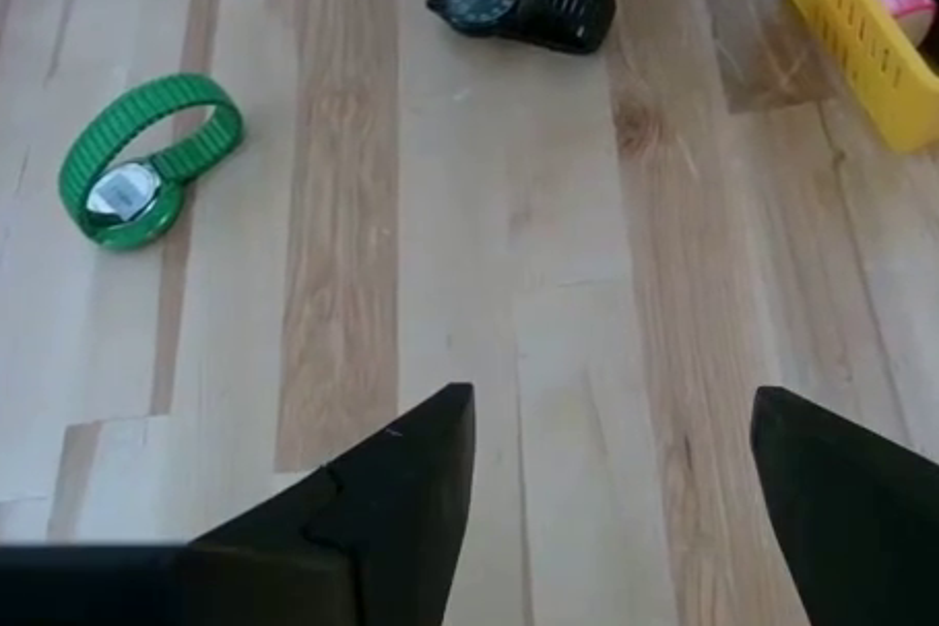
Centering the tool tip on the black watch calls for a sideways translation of 0.7cm left.
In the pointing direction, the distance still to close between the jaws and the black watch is 18.8cm.
